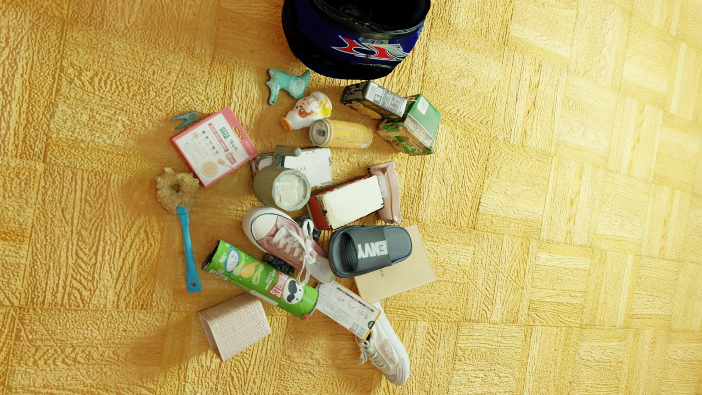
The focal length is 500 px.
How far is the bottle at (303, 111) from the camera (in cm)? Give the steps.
Edge pixels: (281, 123), (330, 100)
Physical size parallel to the image plane ~ 11.3 cm
Size in pixels = sqrt((330 - 281)**2 + (123 - 100)**2) = 54 px
Distance from the camera = focal length * physical size / size in pixels = 500 * 11.3 / 54 = 104.6 cm
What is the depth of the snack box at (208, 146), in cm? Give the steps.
Edge pixels: (186, 165), (243, 127)
Physical size parallel to the image plane ~ 13.2 cm
Size in pixels = sqrt((243 - 186)**2 + (165 - 127)**2) = 69 px
Distance from the camera = focal length * physical size / size in pixels = 500 * 13.2 / 69 = 95.7 cm
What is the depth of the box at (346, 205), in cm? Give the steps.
Edge pixels: (309, 213), (381, 189)
Physical size parallel to the image plane ~ 16.6 cm
Size in pixels = sqrt((381 - 309)**2 + (213 - 189)**2) = 76 px
Distance from the camera = focal length * physical size / size in pixels = 500 * 16.6 / 76 = 109.2 cm
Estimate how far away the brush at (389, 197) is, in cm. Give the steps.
Edge pixels: (381, 163), (393, 223)
Physical size parallel to the image plane ~ 14.2 cm
Size in pixels = sqrt((393 - 381)**2 + (223 - 163)**2) = 61 px
Distance from the camera = focal length * physical size / size in pixels = 500 * 14.2 / 61 = 116.4 cm
